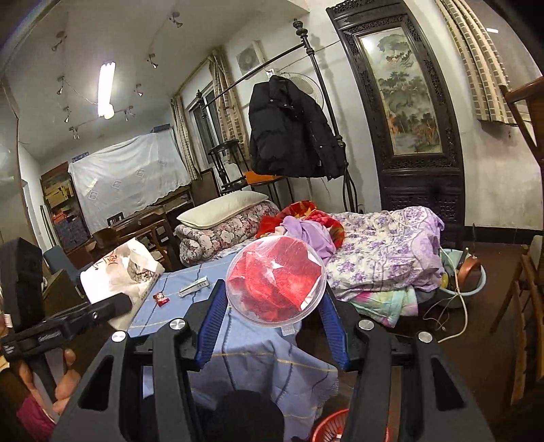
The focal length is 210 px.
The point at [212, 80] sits 6.6 ft from the camera.
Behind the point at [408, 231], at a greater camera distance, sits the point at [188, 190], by 8.6 ft.
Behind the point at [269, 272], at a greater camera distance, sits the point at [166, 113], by 9.3 ft.
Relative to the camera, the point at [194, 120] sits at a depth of 9.2 ft.
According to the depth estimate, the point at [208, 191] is 10.2 ft from the camera.
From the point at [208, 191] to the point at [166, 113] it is 5.7 ft.
